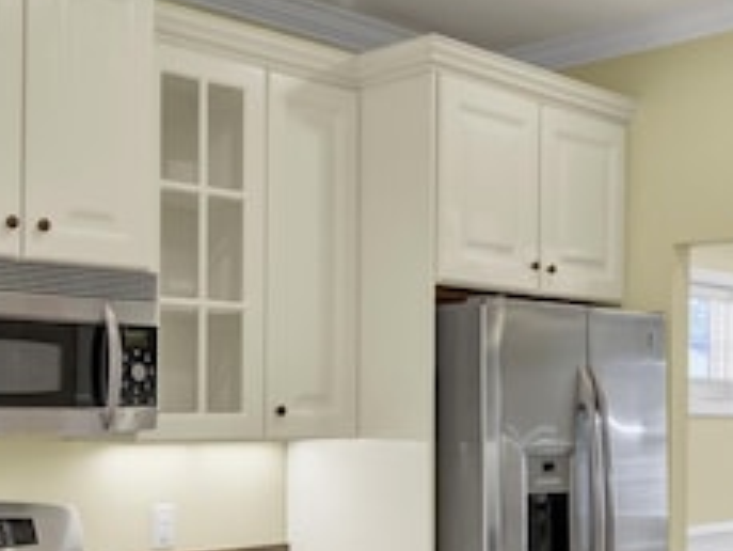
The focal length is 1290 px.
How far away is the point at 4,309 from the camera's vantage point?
9.66ft

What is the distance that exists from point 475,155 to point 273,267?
0.71 metres

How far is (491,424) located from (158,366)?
0.97 meters

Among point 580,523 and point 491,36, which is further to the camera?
point 491,36

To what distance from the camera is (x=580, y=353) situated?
395 centimetres

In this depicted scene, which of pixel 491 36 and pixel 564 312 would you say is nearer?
pixel 564 312

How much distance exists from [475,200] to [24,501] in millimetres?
1592

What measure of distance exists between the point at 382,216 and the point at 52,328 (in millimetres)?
1213

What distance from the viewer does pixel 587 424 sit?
392 centimetres

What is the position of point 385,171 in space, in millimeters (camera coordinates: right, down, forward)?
(55, -303, 3926)

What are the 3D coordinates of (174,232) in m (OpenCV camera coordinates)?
(-0.53, -0.11, 3.56)

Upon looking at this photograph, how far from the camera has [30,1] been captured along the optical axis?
121 inches

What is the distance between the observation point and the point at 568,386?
3.89m

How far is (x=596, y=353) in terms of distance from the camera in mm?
4007

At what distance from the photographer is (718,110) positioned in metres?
4.30

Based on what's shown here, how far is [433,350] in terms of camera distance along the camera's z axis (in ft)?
12.3

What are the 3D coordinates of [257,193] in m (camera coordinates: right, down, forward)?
(-0.31, -0.23, 3.73)

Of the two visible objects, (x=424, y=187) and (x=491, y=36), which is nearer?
(x=424, y=187)

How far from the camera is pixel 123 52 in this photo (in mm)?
3254

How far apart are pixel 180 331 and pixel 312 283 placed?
503 millimetres

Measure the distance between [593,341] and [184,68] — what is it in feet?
4.85
